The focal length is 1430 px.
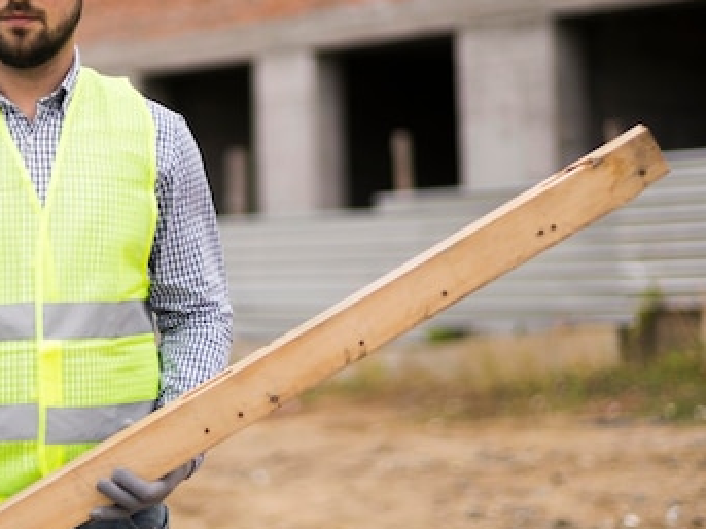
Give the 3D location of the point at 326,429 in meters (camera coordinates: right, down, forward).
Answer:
(-0.22, 1.36, 11.84)

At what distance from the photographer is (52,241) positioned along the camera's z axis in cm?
244

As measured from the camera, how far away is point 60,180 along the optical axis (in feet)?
8.12

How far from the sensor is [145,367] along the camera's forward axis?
2.55 m

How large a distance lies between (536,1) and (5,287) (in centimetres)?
1321

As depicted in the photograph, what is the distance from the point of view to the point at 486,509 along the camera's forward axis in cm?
848

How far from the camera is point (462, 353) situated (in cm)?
1308

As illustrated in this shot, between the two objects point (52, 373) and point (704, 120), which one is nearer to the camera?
point (52, 373)

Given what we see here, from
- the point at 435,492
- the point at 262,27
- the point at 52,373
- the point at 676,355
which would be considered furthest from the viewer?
the point at 262,27

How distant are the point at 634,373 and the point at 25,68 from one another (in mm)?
9661

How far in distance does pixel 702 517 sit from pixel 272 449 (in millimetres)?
4094

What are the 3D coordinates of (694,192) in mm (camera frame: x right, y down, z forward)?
(2838, -601, 12076)

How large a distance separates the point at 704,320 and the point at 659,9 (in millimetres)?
4935

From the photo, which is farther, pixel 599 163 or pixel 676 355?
pixel 676 355

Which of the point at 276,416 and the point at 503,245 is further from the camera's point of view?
the point at 276,416

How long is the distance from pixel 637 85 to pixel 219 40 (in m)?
5.16

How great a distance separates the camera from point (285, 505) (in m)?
9.04

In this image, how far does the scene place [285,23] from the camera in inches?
676

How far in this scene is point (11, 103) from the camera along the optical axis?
2512 millimetres

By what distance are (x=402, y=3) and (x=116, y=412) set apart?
46.0ft

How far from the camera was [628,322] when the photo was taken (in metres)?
12.1

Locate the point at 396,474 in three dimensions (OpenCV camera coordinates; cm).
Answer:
(29, 142, 971)

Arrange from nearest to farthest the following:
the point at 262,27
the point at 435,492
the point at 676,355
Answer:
the point at 435,492, the point at 676,355, the point at 262,27
